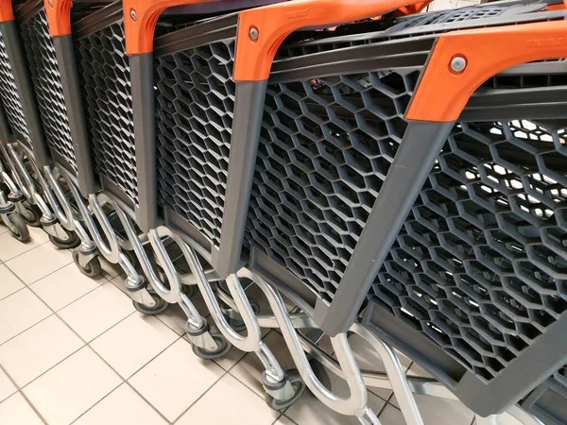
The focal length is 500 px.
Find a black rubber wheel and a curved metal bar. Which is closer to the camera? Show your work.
Black rubber wheel: pixel (296, 394), depth ~ 138.3 cm
Curved metal bar: pixel (306, 369), depth ~ 121.3 cm
Comparison: 121.3 < 138.3
Closer: curved metal bar
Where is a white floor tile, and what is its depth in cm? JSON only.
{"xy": [176, 379], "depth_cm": 144.0}
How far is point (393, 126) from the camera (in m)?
0.797
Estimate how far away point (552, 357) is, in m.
0.784
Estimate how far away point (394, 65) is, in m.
0.741
